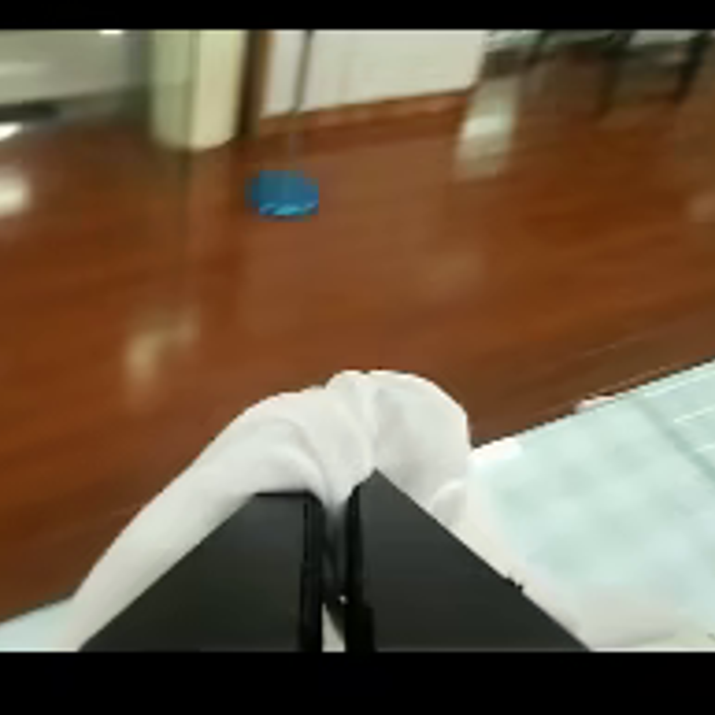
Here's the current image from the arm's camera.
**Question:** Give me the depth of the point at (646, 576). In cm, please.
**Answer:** From the viewpoint of this photo, the point at (646, 576) is 90.7 centimeters away.

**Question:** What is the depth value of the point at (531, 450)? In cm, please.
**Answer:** The depth of the point at (531, 450) is 102.6 centimeters.

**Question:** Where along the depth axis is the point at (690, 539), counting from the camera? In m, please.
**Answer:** The range from the camera to the point at (690, 539) is 0.953 meters.

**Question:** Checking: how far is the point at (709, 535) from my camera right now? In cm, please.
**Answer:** Along the camera's viewing axis, the point at (709, 535) is 96.0 centimeters out.

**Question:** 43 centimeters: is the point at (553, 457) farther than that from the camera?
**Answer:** Yes.

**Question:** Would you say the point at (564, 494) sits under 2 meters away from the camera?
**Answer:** Yes.

